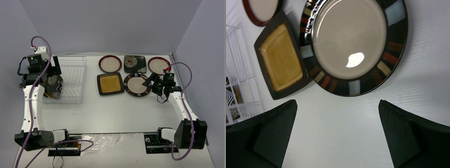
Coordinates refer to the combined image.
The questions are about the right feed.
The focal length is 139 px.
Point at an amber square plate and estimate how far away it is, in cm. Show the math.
Pixel: (282, 61)
Edges: (269, 21), (291, 93)
Size in pixels = √((291 − 269)² + (93 − 21)²) = 75 px
Real size ≈ 20.1 cm
Depth = focal length × real size / size in pixels = 139 × 20.1 / 75 = 37.3 cm
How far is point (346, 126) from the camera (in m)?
0.312
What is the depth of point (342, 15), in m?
0.257
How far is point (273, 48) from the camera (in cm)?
40.2
